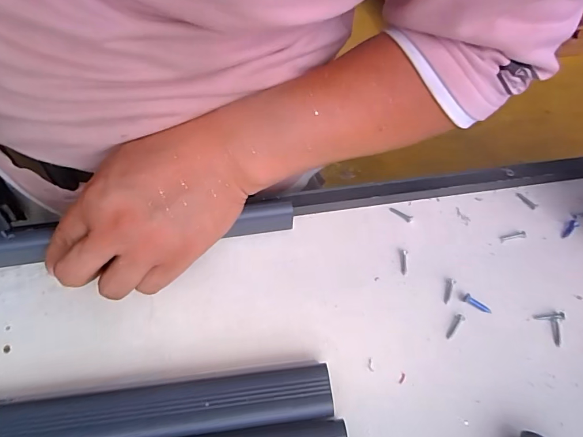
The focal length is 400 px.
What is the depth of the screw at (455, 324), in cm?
27.0
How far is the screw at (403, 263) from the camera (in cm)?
30.0
